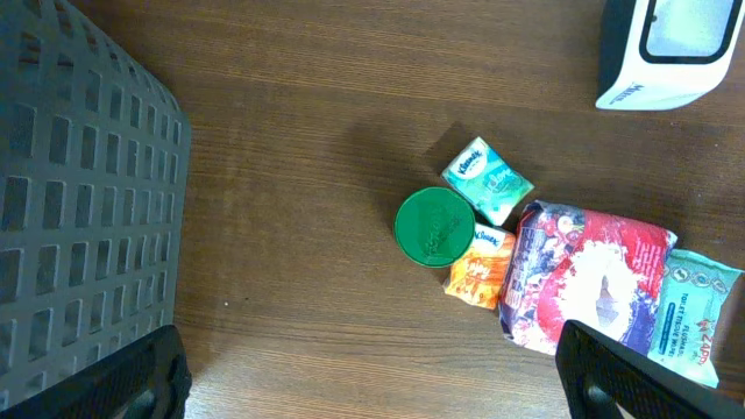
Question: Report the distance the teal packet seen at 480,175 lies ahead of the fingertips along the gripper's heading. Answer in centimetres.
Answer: 26.8 cm in the pointing direction.

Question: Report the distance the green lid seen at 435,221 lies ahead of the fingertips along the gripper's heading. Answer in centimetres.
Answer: 20.4 cm in the pointing direction.

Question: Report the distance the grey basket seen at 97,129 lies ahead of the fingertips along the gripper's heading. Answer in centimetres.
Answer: 17.7 cm in the pointing direction.

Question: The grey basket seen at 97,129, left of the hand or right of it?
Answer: The grey basket seen at 97,129? left.

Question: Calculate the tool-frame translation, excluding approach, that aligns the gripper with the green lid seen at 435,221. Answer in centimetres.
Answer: In the tool frame, pointing the fingers straight at the green lid seen at 435,221 calls for a shift of 5.0 cm right and 7.2 cm down.

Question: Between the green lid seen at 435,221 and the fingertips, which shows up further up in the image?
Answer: In the image, the green lid seen at 435,221 appears further up.

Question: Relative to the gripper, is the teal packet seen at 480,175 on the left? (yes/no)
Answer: No.

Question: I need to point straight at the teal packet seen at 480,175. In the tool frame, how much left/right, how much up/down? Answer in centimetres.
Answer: Move the gripper 10.1 cm right and 5.6 cm down.

